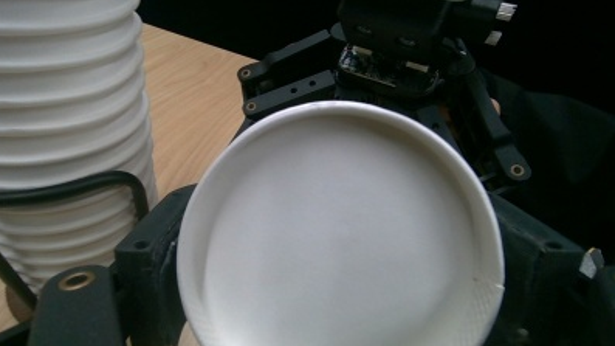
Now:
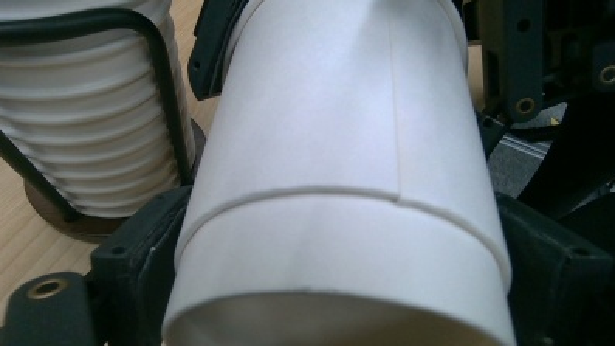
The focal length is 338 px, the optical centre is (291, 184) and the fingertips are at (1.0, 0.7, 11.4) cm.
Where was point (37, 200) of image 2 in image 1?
[15, 305]
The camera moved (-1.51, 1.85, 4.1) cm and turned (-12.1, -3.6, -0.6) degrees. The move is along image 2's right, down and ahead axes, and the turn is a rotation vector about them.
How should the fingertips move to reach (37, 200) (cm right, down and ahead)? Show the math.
Same point in image 1: (15, 305)
Lens distortion: small
Without the rotation = (15, 305) rotated by (12.1, 3.6, 0.6) degrees = (60, 223)
Parallax in x = 60 − 37 = 23 px
Pixels from centre = 60 − 291 = -231 px
Depth = (focal length × move right − pixels from centre × move ahead) / parallax = (338 × (-1.51) − (-231) × 4.1) / 23 = (-510.38 − (-947.1)) / 23 = 436.72 / 23 = 19.0 cm
Right of the camera ≈ -14.5 cm
Down from the camera ≈ 0.9 cm
From the fingertips = (right, down, depth) − fingertips = (-14.5, 0.9, 19.0) − (1.0, 0.7, 11.4) = (-15.5, 0.2, 7.6) cm
Is that point where the fingertips would close? no
